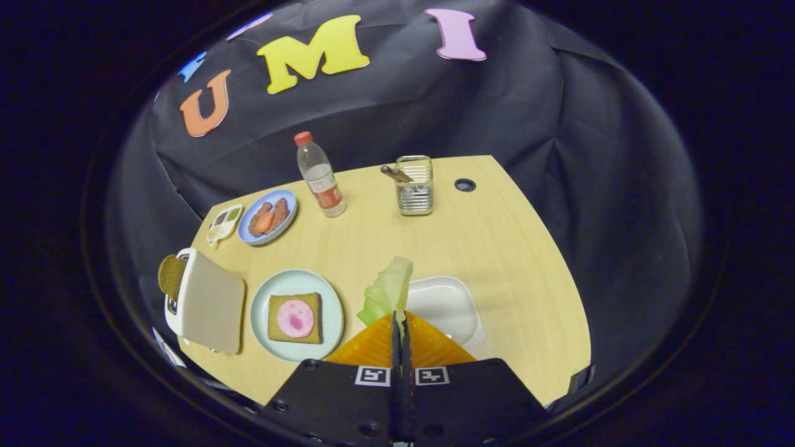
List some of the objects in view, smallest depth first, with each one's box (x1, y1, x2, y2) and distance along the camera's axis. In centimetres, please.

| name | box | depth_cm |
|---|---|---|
| pink ham slice | [276, 299, 315, 338] | 26.3 |
| white tray | [406, 276, 486, 359] | 28.1 |
| light green plate | [250, 269, 343, 363] | 32.2 |
| clear plastic bottle | [294, 132, 347, 217] | 33.8 |
| cooked meat piece | [265, 198, 289, 234] | 47.1 |
| blue plate | [238, 189, 298, 245] | 51.4 |

